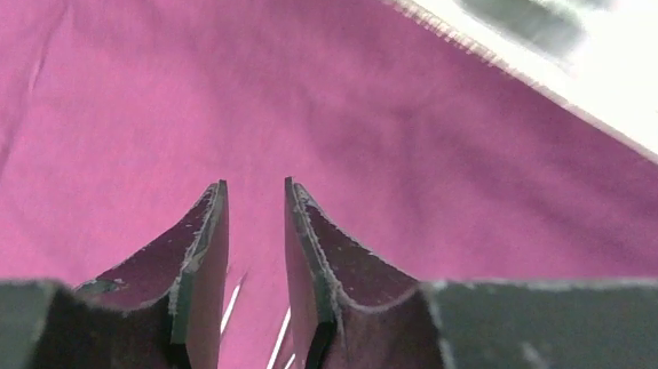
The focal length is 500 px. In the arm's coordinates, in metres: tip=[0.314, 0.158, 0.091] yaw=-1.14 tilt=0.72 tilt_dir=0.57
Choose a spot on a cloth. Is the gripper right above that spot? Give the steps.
Cloth: at (65, 50)
Where the gripper would land: (278, 143)
Offset right in the image ≈ -0.101 m
Offset up in the image ≈ 0.043 m
Image right, in the arm's axes = (cos(yaw), sin(yaw)) = (cos(-1.14), sin(-1.14)) = (0.418, -0.909)
Image up, in the arm's axes = (-sin(yaw), cos(yaw)) = (0.909, 0.418)
Move = offset right × image right + offset up × image up = -0.101 × (0.418, -0.909) + 0.043 × (0.909, 0.418) = (-0.003, 0.110) m
Target = tip + move = (0.314, 0.158) + (-0.003, 0.110) = (0.311, 0.268) m
Length of the move = √((-0.003)² + 0.110²) = 0.110 m
Lined up (within 0.02 m)? 0.110 ≥ 0.02, so no
